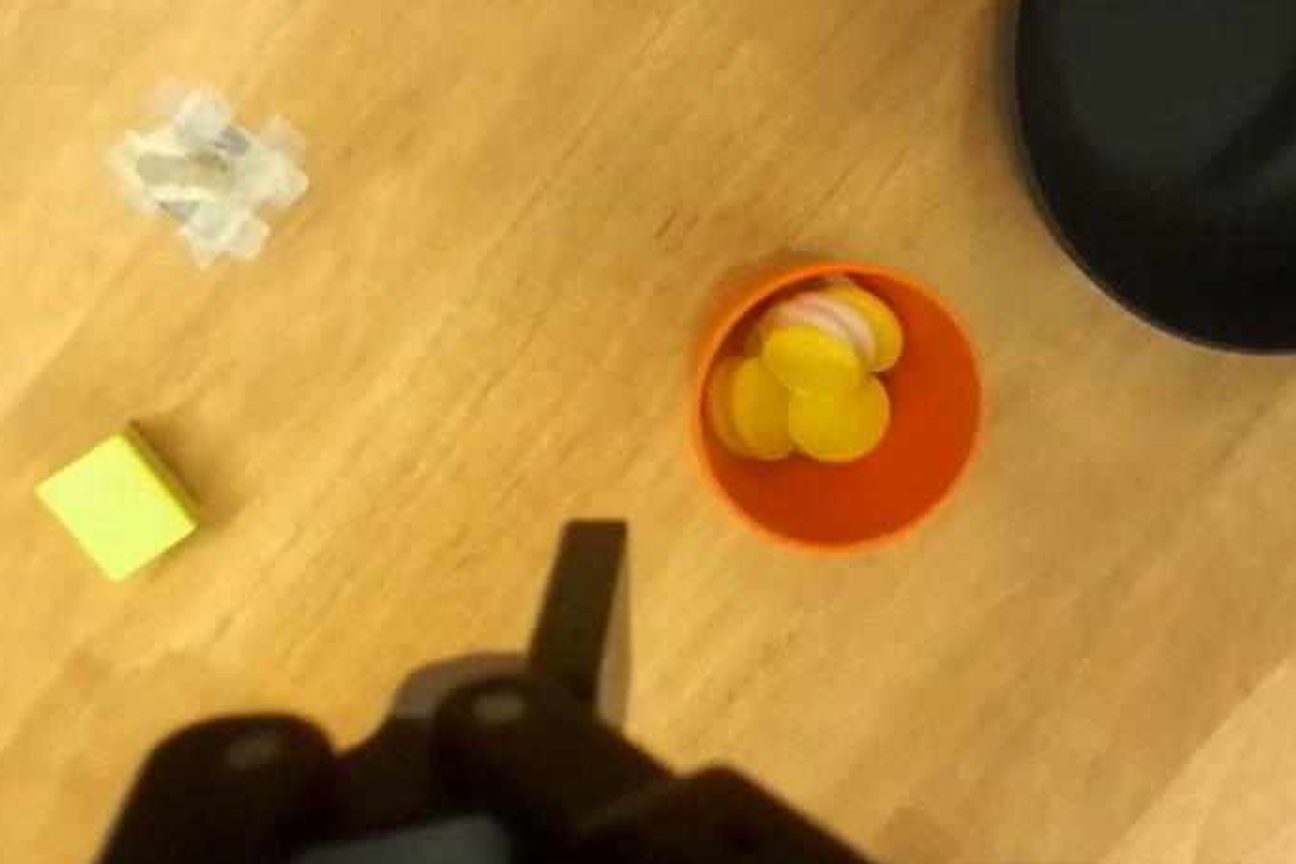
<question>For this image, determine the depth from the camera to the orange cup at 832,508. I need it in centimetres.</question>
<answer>37.8 centimetres</answer>
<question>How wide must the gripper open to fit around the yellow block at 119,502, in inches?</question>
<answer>1.3 inches</answer>
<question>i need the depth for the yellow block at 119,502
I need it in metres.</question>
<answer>0.389 metres</answer>
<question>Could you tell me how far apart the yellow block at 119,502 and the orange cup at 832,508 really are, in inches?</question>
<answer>7.9 inches</answer>
